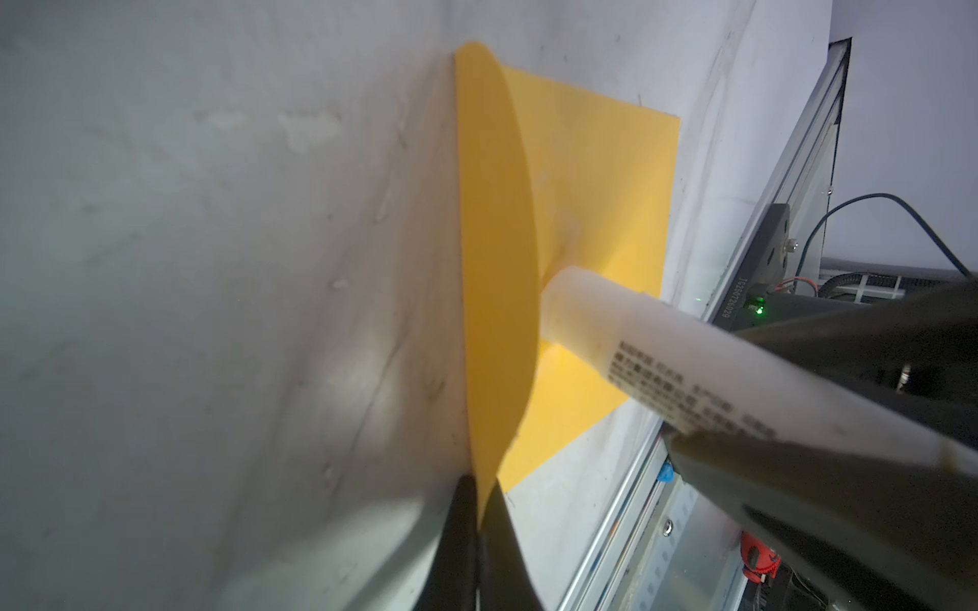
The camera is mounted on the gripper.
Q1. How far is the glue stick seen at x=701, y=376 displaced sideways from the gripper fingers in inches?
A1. 1.9 inches to the right

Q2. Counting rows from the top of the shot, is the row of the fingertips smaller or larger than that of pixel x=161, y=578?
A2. smaller

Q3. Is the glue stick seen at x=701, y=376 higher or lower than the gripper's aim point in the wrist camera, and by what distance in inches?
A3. 1.6 inches up

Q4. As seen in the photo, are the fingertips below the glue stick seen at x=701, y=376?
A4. yes

